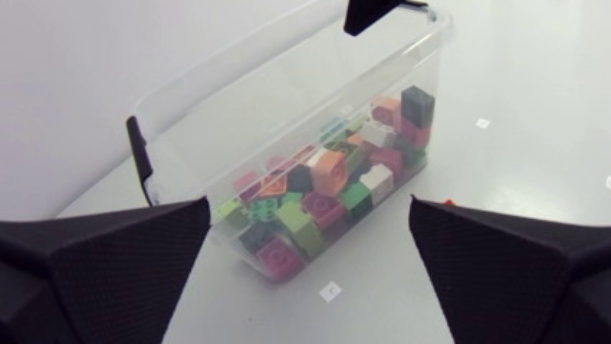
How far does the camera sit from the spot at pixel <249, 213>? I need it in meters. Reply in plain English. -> The estimated depth of the spot at pixel <249, 213> from the camera is 0.231 meters.
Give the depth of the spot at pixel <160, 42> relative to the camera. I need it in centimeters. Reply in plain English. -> The camera is separated from the spot at pixel <160, 42> by 52.0 centimeters.
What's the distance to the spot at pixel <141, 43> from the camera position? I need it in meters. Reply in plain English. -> The range from the camera to the spot at pixel <141, 43> is 0.499 meters.
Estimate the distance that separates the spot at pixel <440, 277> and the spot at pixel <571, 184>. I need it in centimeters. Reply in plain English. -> The actual distance between the spot at pixel <440, 277> and the spot at pixel <571, 184> is close to 31.4 centimeters.
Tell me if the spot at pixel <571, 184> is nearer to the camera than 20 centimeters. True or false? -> False.
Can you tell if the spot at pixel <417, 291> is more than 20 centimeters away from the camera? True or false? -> True.
